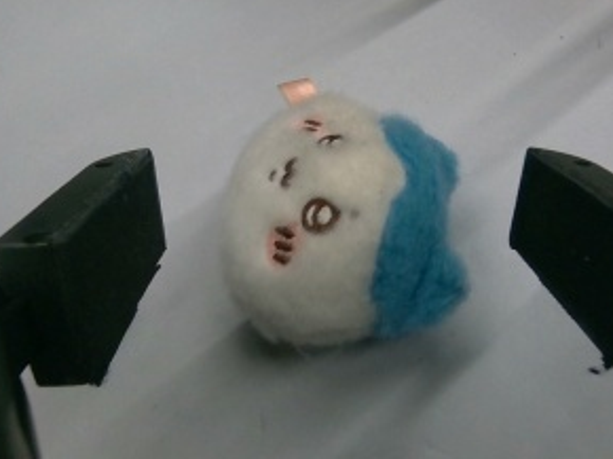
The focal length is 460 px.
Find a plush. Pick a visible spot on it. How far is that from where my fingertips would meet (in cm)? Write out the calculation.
Where the fingertips would meet: pixel (335, 185), depth ~ 10.8 cm
Plush: pixel (339, 233), depth ~ 9.4 cm
Ahead = object depth - fingertip depth = 9.4 - 10.8 = -1.4 cm
Right of the fingertips ~ 0.0 cm
Down from the fingertips ~ 1.0 cm
Total distance = sqrt(ahead**2 + right**2 + down**2) = sqrt((-1.4)**2 + 0.0**2 + 1.0**2) = 1.7 cm
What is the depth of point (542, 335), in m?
0.11
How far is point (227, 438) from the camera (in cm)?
10.5
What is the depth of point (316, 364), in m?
0.11
